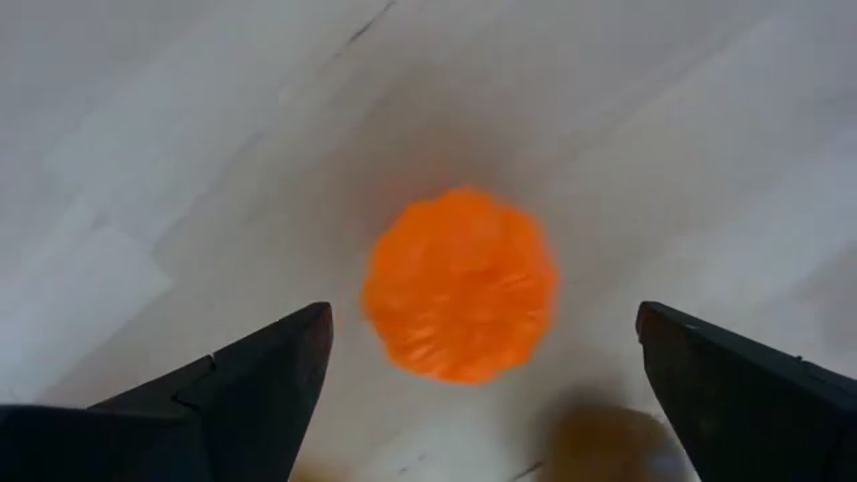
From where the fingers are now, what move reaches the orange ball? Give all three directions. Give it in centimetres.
0.2 centimetres to the left, 0.2 centimetres up, 1.7 centimetres forward.
